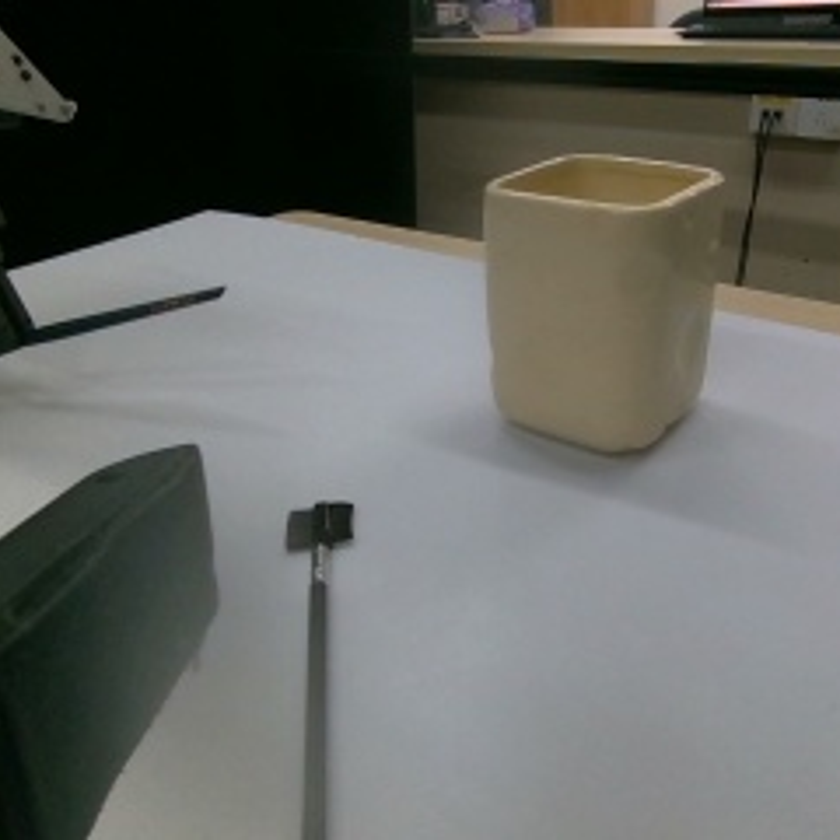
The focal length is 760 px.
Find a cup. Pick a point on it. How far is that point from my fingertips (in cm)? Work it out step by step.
Where the fingertips would meet: at (573, 461), depth ≈ 11.2 cm
Cup: at (600, 218), depth ≈ 27.8 cm
Forward = object depth - fingertip depth = 27.8 - 11.2 = 16.6 cm
Right of the fingertips ≈ 2.3 cm
Down from the fingertips ≈ -7.9 cm
Straight-line distance = sqrt(forward^2 + right^2 + down^2) = sqrt(16.6^2 + 2.3^2 + (-7.9)^2) = 18.5 cm
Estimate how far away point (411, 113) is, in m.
1.47
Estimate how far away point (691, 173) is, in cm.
32.9
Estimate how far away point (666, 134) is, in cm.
150.3
